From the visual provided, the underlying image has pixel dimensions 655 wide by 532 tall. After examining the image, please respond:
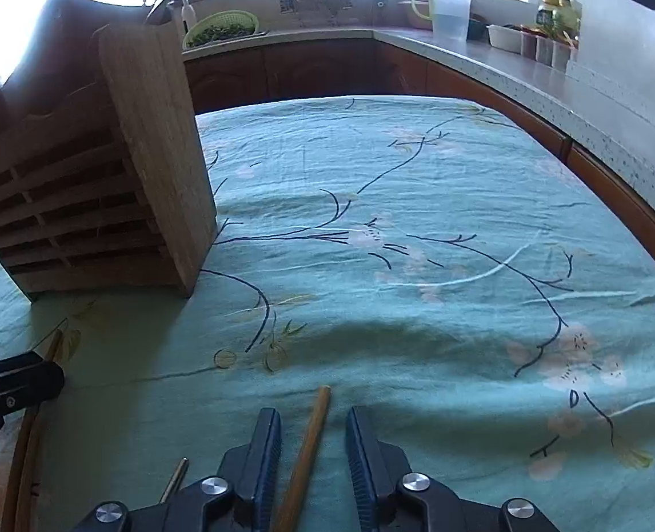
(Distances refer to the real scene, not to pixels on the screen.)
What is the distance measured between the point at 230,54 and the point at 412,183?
1.079m

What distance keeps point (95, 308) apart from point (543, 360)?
0.710ft

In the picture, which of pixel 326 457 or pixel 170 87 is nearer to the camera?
pixel 326 457

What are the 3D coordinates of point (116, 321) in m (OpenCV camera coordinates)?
(-0.103, 0.024, 0.149)

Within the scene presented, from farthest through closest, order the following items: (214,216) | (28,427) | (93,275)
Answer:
(214,216) > (93,275) > (28,427)

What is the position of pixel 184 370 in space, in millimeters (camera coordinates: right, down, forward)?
(-57, 41, 128)

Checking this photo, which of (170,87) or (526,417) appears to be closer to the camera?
(526,417)

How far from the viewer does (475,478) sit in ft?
0.305

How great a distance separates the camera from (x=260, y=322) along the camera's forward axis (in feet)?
0.475

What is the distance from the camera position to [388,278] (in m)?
0.161

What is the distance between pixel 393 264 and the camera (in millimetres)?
169

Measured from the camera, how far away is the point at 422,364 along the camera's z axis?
0.415 ft

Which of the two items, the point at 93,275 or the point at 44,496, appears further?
the point at 93,275

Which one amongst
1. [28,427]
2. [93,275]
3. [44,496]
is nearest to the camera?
[44,496]

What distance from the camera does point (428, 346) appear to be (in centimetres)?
13.2

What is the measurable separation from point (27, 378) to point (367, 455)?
0.461ft

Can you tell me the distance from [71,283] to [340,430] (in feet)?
0.536

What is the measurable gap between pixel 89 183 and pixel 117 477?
117 mm

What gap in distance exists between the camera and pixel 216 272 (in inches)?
6.69

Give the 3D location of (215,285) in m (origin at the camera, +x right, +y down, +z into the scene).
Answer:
(-0.054, 0.008, 0.163)

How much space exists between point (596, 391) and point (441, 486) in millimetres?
95

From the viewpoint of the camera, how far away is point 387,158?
0.256 m

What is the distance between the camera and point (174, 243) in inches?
5.75
